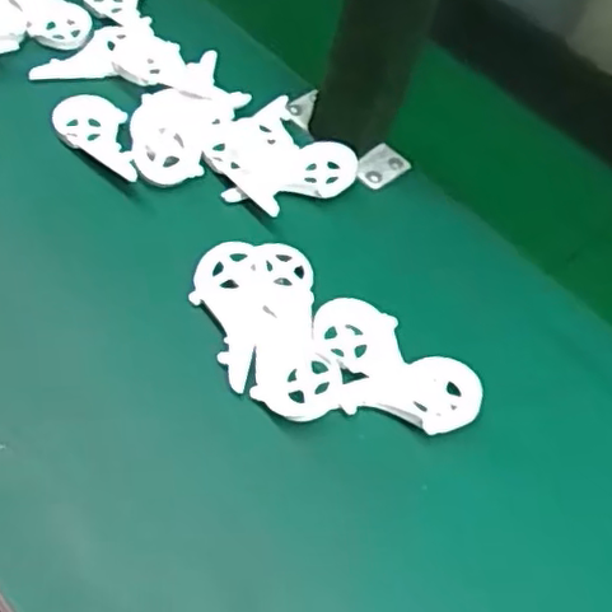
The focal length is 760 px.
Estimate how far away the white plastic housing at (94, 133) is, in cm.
53.9
